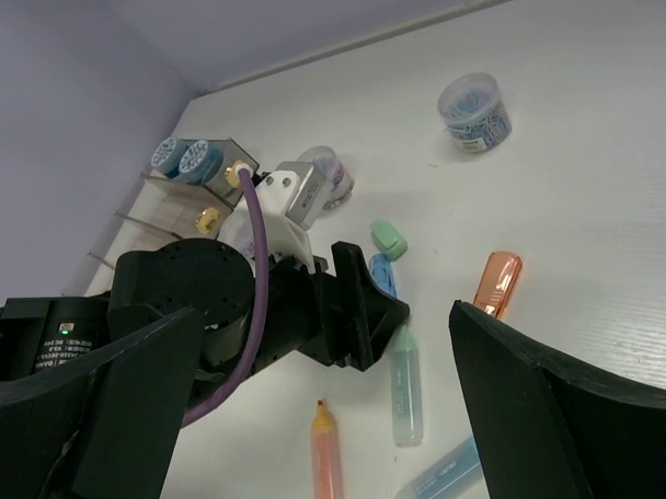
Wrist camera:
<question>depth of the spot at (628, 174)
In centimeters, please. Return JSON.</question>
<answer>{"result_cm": 33.9}</answer>
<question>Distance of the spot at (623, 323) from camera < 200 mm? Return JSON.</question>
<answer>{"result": false}</answer>
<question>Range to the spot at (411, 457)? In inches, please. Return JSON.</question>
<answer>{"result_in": 13.0}</answer>
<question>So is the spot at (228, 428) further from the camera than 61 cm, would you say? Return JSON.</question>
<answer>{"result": false}</answer>
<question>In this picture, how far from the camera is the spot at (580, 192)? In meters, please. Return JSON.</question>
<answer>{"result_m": 0.355}</answer>
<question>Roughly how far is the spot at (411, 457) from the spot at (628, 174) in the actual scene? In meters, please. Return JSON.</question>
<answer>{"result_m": 0.283}</answer>
